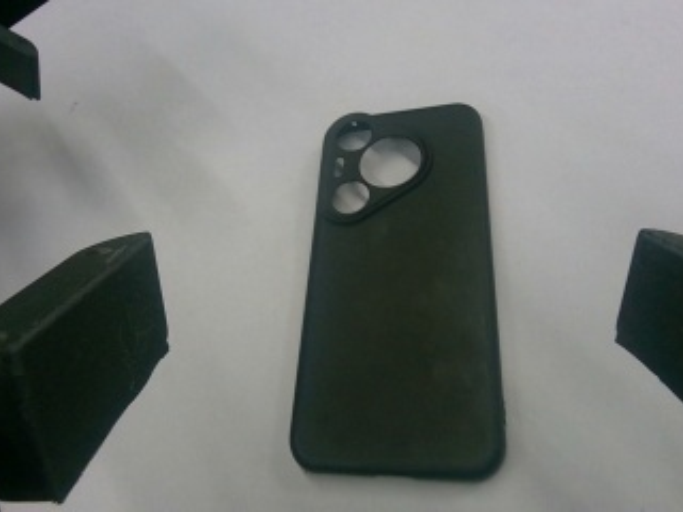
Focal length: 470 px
Operator: Which is the more faraway one, pixel (x=37, y=455) or pixel (x=583, y=346)?
Robot: pixel (x=583, y=346)
Operator: i need the depth for the phone at (x=402, y=289)
(in m)
Robot: 0.187 meters
Operator: Which is nearer to the camera, would you say: pixel (x=167, y=261) or pixel (x=321, y=402)?
Robot: pixel (x=321, y=402)
Operator: Where along the depth axis is pixel (x=594, y=246), counting from the camera? (in m)
Robot: 0.180 meters
